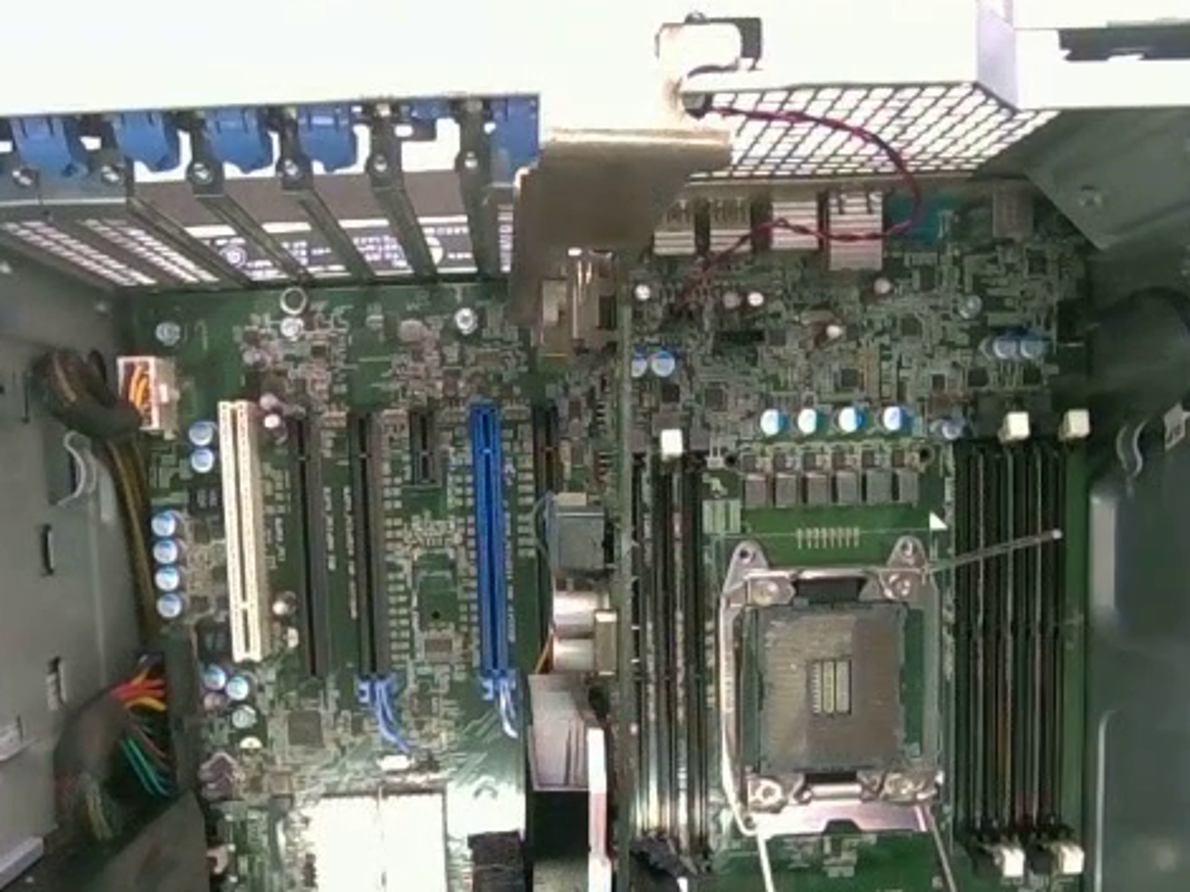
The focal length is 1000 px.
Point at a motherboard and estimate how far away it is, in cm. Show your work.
Pixel: (771, 521)
Endpoints: (179, 729), (1081, 612)
Size in the image = √((1081 - 179)² + (729 - 612)²) = 910 px
Actual size ≈ 31.1 cm
Distance from the camera = focal length × actual size / size in the image = 1000 × 31.1 / 910 = 34.2 cm
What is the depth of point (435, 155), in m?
0.225
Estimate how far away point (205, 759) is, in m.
0.342
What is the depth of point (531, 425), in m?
0.332
